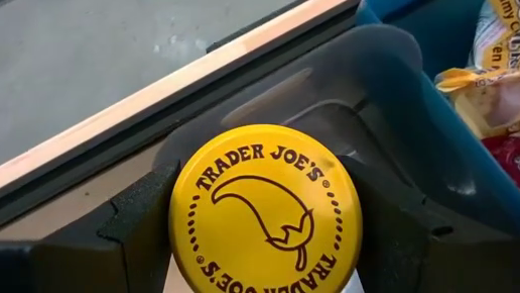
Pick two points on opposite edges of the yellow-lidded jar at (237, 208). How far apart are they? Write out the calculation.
True size ≈ 4.6 cm
Edges: (169, 208), (360, 208)
Size in pixels = 360 − 169 = 191 px
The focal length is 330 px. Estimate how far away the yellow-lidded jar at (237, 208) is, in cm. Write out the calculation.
Depth = focal length × true size / size in pixels = 330 × 4.6 / 191 = 7.9 cm
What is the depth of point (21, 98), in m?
1.18
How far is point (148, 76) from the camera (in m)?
1.15
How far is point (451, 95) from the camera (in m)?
0.18
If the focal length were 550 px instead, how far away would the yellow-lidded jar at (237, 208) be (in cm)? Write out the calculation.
Depth = focal length × true size / size in pixels = 550 × 4.6 / 191 = 13.2 cm
